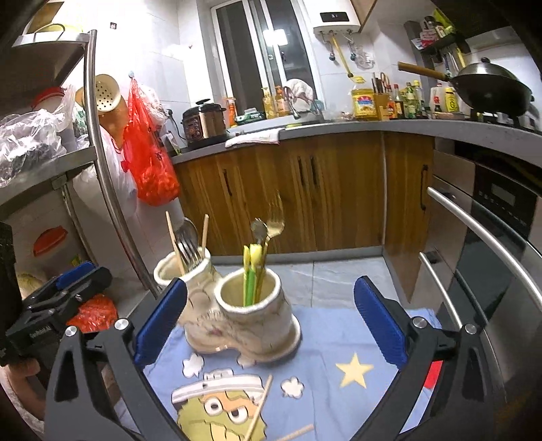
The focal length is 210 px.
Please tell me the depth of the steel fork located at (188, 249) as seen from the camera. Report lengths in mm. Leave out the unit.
266
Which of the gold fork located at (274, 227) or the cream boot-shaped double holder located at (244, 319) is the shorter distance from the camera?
cream boot-shaped double holder
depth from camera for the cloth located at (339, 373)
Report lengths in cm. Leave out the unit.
21.0
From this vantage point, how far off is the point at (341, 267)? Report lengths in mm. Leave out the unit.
1170
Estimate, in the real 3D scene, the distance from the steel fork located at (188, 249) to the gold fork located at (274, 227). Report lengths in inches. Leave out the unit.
4.7
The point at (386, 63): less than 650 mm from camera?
no
